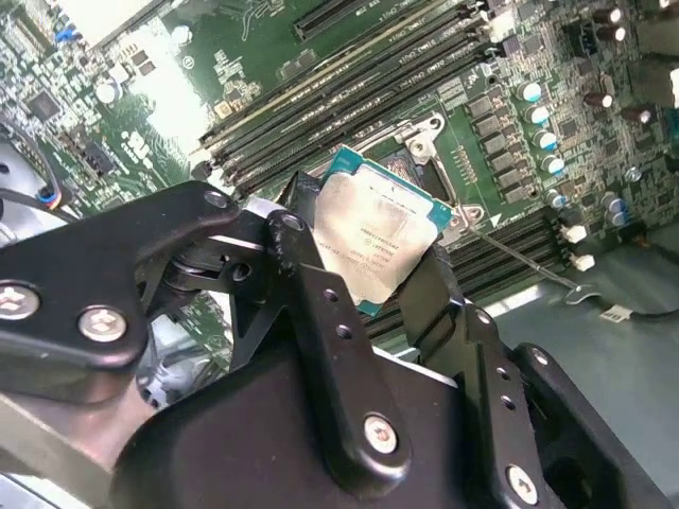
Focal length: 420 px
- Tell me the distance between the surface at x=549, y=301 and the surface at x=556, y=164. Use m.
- That's roughly 0.083m.
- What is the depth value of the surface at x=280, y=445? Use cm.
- Roughly 6.2cm from the viewpoint.
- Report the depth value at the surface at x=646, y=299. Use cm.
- About 21.1cm.
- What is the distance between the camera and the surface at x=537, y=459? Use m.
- The depth is 0.075m.
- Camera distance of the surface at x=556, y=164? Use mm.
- That's 212mm.
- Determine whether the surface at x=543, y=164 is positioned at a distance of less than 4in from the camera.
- nope
